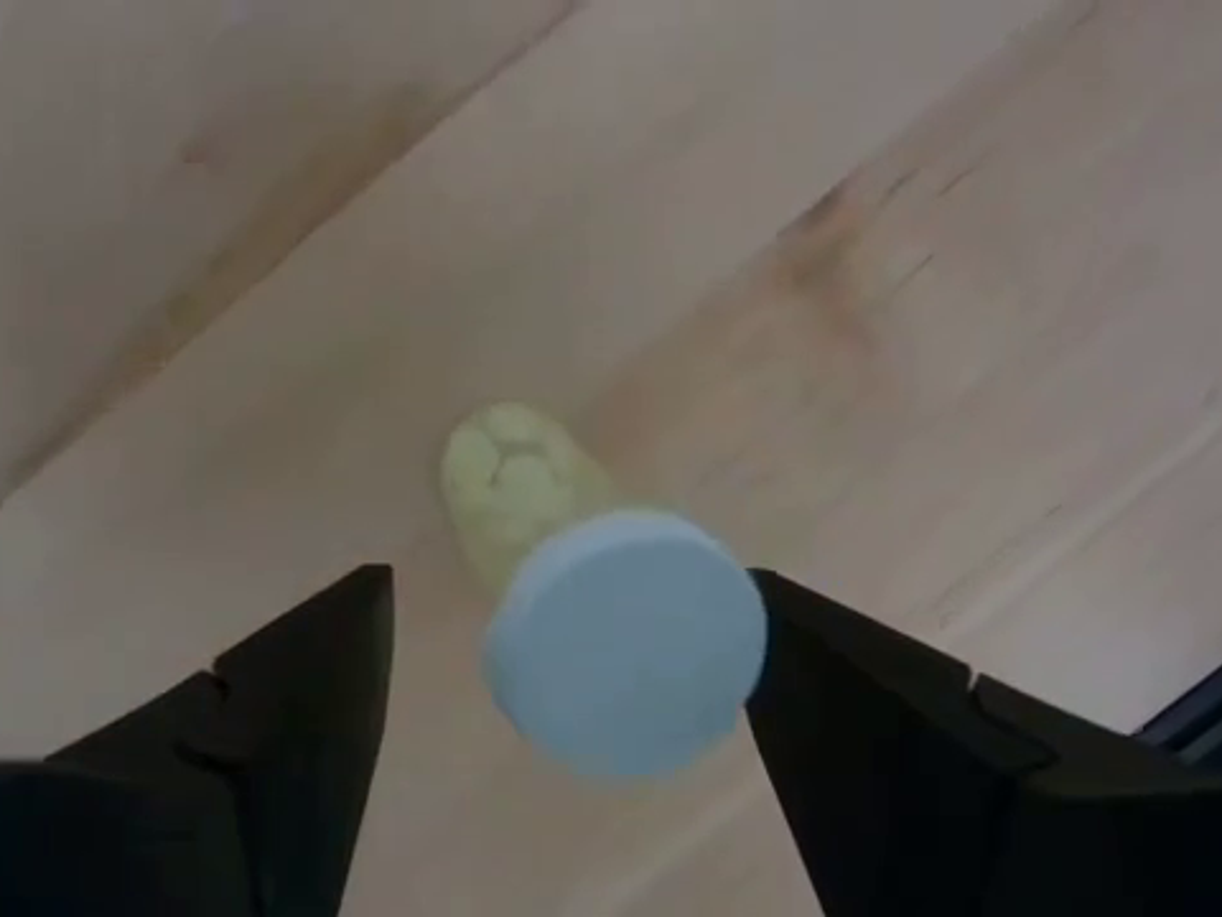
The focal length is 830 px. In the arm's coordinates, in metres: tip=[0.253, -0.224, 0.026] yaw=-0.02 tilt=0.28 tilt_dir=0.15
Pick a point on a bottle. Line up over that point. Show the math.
Bottle: pixel (612, 625)
Spot straight below the gripper: (574, 608)
Offset right in the picture ≈ -0.007 m (measured in the arm's xy plane; from this camera angle, the point appears right of the landing spot)
Offset up in the picture ≈ 0.013 m (measured in the arm's xy plane; from this camera angle, the point appears below the landing spot)
Picture right, in the arm's axes = (cos(yaw), sin(yaw)) = (cos(-0.02), sin(-0.02)) = (1.000, -0.020)
Picture up, in the arm's axes = (-sin(yaw), cos(yaw)) = (0.020, 1.000)
Move = offset right · picture right + offset up · picture up = -0.007 · (1.000, -0.020) + 0.013 · (0.020, 1.000) = (-0.007, 0.013) m
Goal = tip + move = (0.253, -0.224) + (-0.007, 0.013) = (0.246, -0.211) m
Distance to move = √((-0.007)² + 0.013²) = 0.015 m
Lined up before the move (within 0.02 m)? 0.015 < 0.02, so yes
